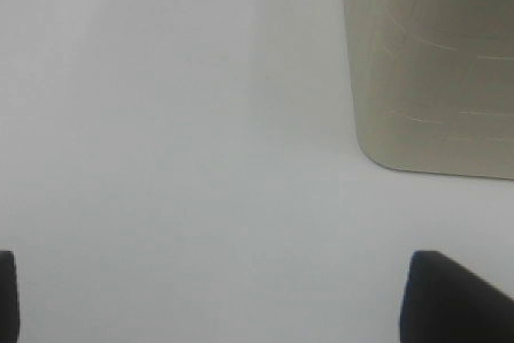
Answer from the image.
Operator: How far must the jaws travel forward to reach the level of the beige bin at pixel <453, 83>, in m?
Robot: about 0.246m
